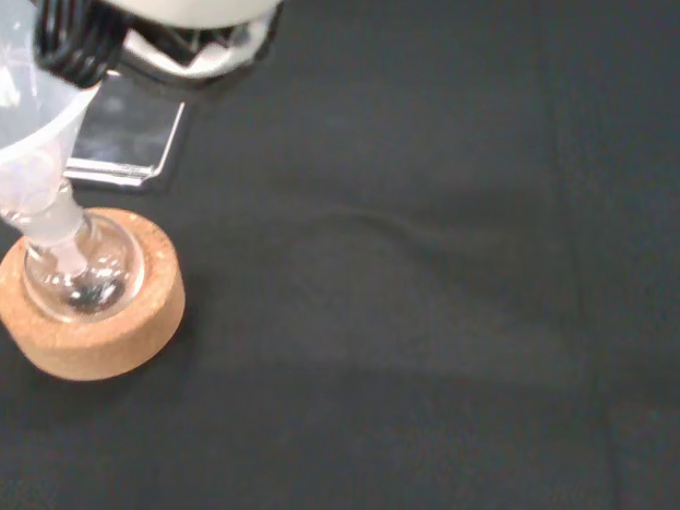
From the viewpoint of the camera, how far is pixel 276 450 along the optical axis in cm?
29.1

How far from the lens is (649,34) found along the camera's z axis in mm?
494

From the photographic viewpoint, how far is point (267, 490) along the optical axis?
28.1 cm

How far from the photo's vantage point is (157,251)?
0.31 metres

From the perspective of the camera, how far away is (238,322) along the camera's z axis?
0.33 meters

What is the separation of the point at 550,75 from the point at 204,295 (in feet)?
0.93

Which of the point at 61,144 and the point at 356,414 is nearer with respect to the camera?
the point at 61,144

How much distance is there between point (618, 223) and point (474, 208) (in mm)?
82

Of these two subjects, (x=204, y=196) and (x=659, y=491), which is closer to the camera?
(x=659, y=491)

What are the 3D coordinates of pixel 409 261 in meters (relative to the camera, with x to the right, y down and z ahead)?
(0.037, 0.004, 0.357)

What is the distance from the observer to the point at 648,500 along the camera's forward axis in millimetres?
288

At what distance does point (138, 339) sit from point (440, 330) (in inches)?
5.66

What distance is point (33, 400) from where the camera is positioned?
0.30 m

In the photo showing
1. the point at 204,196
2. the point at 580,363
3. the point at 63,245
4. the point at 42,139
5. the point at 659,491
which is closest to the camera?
the point at 42,139

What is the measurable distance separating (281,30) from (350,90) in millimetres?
77

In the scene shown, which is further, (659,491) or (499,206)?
(499,206)

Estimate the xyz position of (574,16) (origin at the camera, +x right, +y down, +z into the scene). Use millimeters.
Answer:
(175, -178, 502)

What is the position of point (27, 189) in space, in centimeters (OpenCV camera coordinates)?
(-10.3, -2.2, 22.3)

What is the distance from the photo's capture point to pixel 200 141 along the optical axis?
40.1cm

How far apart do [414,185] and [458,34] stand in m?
0.15

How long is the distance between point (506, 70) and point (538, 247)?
0.15 meters

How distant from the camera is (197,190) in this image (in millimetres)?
378

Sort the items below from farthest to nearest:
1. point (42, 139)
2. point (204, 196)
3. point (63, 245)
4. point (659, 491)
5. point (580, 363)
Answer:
point (204, 196)
point (580, 363)
point (659, 491)
point (63, 245)
point (42, 139)
